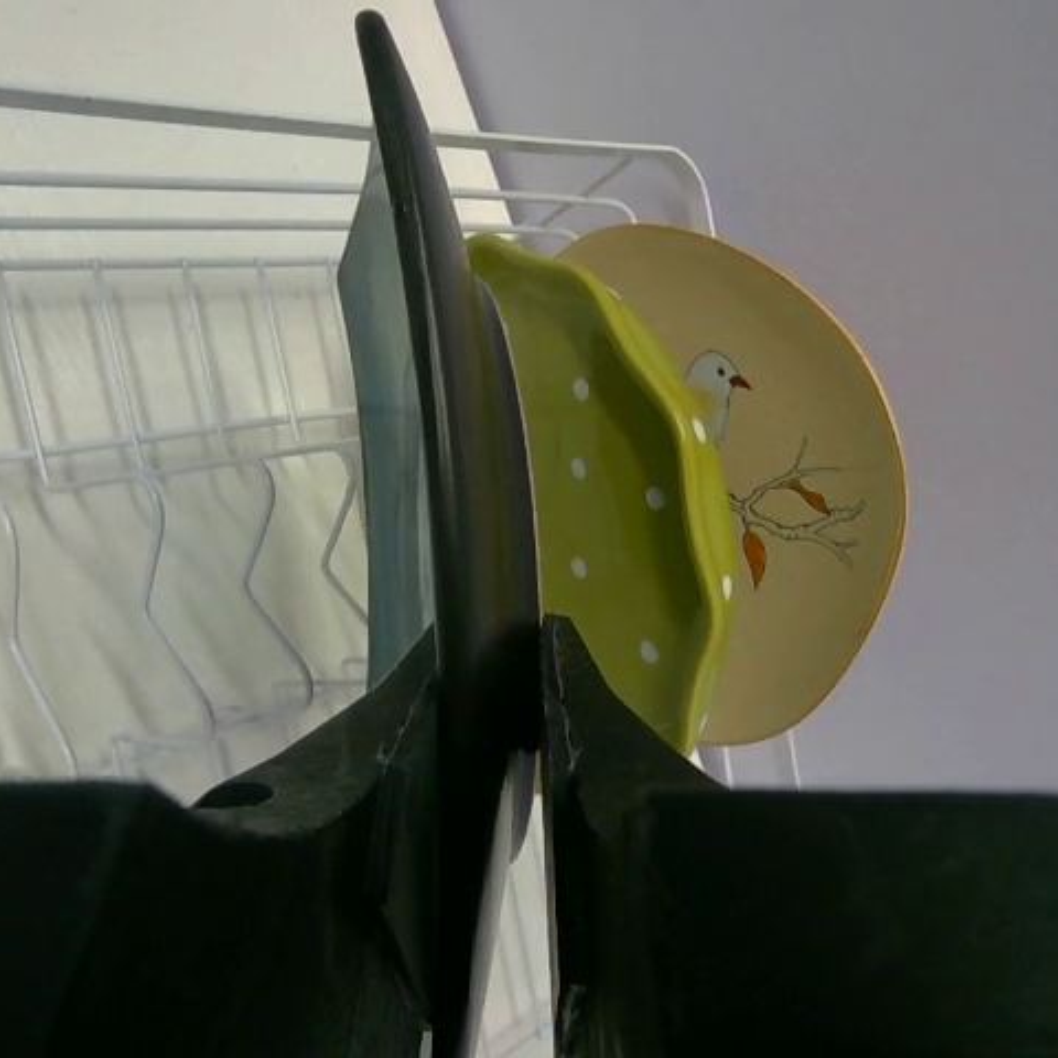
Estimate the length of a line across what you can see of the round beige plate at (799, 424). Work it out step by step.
Real size ~ 16.1 cm
Edges: (697, 234), (830, 689)
Size in pixels = sqrt((830 - 697)**2 + (689 - 234)**2) = 474 px
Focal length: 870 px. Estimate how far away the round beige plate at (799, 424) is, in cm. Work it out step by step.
Depth = focal length * real size / size in pixels = 870 * 16.1 / 474 = 29.6 cm
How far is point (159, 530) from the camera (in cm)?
32.0
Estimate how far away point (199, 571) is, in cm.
33.2
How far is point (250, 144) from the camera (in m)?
0.351
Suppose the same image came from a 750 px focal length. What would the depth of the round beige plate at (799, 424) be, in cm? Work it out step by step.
Depth = focal length * real size / size in pixels = 750 * 16.1 / 474 = 25.5 cm
